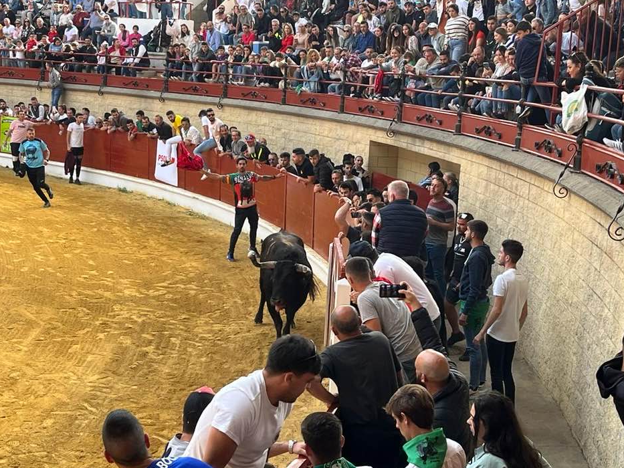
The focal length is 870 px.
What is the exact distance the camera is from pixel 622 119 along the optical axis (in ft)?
25.5

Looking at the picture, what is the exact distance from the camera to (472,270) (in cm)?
808

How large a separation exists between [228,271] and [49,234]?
13.2 feet

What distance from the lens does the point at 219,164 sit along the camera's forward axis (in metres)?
18.7

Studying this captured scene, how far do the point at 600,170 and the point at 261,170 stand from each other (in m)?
9.55

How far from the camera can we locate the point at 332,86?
18.5 metres

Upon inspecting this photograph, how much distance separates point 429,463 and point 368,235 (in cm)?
610

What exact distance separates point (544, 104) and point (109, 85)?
17238 millimetres

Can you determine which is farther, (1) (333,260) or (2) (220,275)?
(2) (220,275)

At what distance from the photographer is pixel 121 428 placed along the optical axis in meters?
3.73

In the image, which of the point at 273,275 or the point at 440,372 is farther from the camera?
the point at 273,275

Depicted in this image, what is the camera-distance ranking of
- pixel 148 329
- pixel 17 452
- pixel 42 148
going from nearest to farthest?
pixel 17 452
pixel 148 329
pixel 42 148

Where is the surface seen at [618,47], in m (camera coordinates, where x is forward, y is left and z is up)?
(9.78, -3.43, 2.09)

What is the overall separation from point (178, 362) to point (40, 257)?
17.9 ft

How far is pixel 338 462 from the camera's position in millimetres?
3933

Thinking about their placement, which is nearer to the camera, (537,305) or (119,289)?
(537,305)

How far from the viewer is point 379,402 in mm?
5152

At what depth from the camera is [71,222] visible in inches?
681

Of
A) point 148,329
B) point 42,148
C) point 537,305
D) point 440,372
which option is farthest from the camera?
point 42,148

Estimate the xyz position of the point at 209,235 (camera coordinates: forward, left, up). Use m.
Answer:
(17.12, 2.02, -0.03)

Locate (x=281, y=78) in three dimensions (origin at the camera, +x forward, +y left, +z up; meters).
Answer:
(19.60, 0.69, 3.49)

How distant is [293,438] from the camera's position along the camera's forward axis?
8105 mm

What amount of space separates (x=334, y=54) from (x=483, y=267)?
39.8 ft
